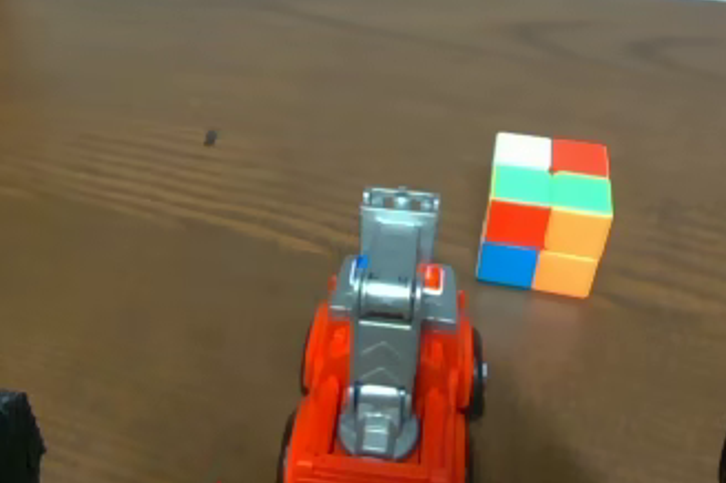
### From the camera's view, which side of the red toy truck at (390, 404) faces away from the coloured cube at (545, 211), left or right, so a sideways reach there won't hit the coloured cube at (545, 211)?
Left

### In a y-up frame laid over the photo, is the y component of the offset vector from the coloured cube at (545, 211) toward the red toy truck at (390, 404) positive or negative?
Negative

### If objects are stored in an array ordered by image column, with index 0 at the left, which gets the last index: the red toy truck at (390, 404) or the coloured cube at (545, 211)?
The coloured cube

### Scanning the photo bottom row first and moving up, which gets encountered later, the coloured cube at (545, 211) or the red toy truck at (390, 404)?
The coloured cube

